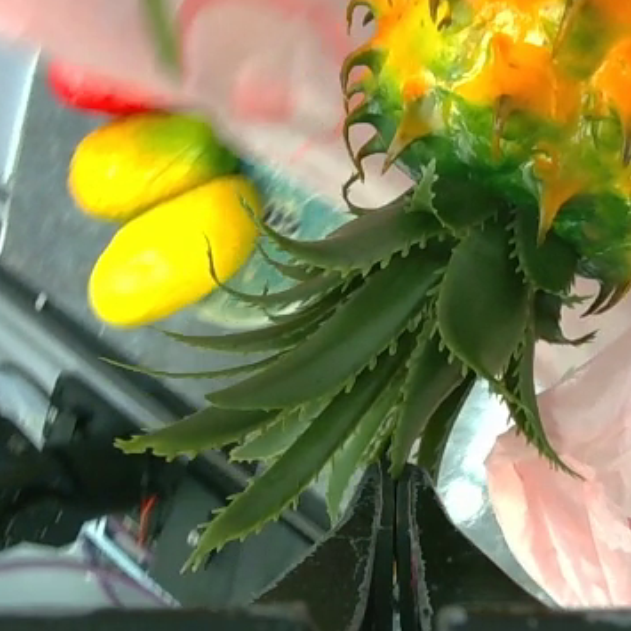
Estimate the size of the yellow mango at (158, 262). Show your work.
Actual size ≈ 12.1 cm
Endpoints: (89, 297), (260, 211)
Apparent size = √((260 - 89)² + (297 - 211)²) = 191 px
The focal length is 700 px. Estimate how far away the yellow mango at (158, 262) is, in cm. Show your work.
Depth = focal length · actual size / apparent size = 700 · 12.1 / 191 = 44.3 cm
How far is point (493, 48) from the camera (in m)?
0.121
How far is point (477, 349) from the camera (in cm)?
13.6
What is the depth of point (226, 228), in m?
0.411
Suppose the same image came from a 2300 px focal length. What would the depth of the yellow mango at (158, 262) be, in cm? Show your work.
Depth = focal length · actual size / apparent size = 2300 · 12.1 / 191 = 145.7 cm
